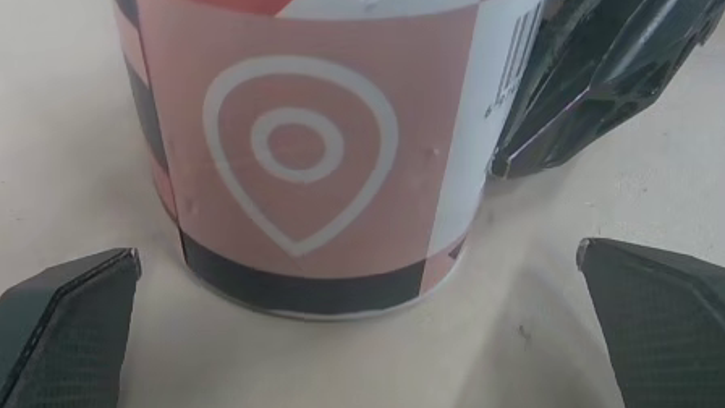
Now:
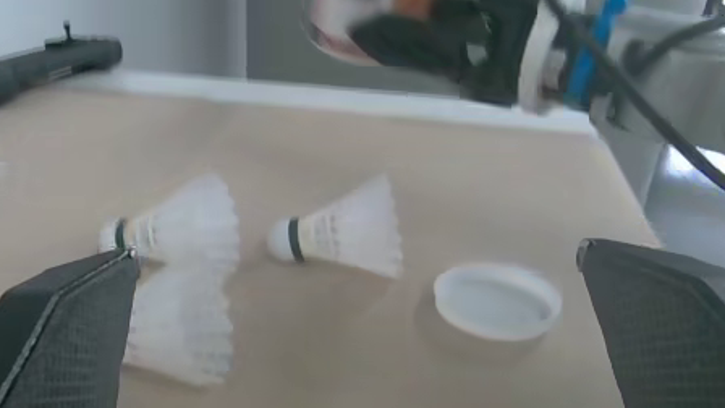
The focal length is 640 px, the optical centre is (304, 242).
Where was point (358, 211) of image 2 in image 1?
out of view
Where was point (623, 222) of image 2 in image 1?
out of view
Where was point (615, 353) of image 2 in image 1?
on the gripper
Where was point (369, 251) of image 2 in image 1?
out of view
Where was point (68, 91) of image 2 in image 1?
out of view
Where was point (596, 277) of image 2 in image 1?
on the gripper
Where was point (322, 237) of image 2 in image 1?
out of view
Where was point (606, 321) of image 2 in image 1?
on the gripper
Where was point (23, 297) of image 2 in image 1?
on the gripper
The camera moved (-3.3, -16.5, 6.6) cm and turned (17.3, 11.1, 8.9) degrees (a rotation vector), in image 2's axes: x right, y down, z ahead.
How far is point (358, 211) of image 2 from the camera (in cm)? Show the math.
Same point in image 1: out of view, so can't triangulate
Depth ≈ 37.2 cm
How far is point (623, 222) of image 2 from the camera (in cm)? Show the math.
Same point in image 1: out of view, so can't triangulate
Depth ≈ 45.3 cm
